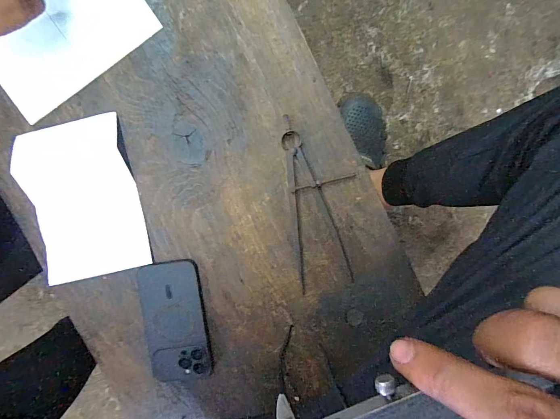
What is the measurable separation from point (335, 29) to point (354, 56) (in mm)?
72

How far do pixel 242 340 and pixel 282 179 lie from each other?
23.2 cm

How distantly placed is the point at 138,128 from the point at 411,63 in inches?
23.58

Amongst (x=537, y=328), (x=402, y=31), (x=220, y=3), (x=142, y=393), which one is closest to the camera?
(x=537, y=328)

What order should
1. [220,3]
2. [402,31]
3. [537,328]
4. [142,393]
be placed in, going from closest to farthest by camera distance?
[537,328], [220,3], [142,393], [402,31]

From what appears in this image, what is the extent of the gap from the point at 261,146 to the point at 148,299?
0.259m

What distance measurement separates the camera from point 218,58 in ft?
1.384

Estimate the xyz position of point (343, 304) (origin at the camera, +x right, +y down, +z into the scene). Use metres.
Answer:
(0.088, 0.131, 0.440)

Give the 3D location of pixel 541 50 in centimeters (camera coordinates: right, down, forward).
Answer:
(58.6, -35.8, 71.5)

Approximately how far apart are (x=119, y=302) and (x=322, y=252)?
0.970ft

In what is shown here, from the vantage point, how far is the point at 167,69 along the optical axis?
42.4 centimetres

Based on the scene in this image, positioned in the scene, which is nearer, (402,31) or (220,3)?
(220,3)

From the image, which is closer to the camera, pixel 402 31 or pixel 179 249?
pixel 179 249

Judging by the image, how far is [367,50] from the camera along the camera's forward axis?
2.319 feet

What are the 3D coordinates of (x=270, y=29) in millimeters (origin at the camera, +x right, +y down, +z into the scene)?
(-12, -235, 416)

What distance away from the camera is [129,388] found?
0.460 metres

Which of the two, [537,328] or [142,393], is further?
[142,393]

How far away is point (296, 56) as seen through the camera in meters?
0.417

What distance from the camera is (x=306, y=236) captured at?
0.431 meters

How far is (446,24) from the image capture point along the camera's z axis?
0.706 m

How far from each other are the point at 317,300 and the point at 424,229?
1.349 ft

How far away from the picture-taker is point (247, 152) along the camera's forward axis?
0.430 meters

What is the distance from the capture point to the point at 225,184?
43.3cm
